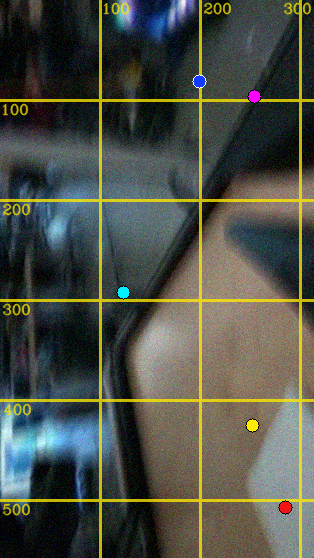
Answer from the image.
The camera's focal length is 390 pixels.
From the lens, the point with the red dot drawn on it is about 36.5 cm away.
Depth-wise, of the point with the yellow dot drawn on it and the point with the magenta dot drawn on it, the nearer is the point with the magenta dot drawn on it.
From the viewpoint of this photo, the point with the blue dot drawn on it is 199.8 cm away.
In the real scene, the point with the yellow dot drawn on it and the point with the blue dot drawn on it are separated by 200.9 cm, point to point.
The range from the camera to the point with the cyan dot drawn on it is 324.4 cm.
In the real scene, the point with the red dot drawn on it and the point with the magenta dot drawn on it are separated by 38.3 cm, point to point.
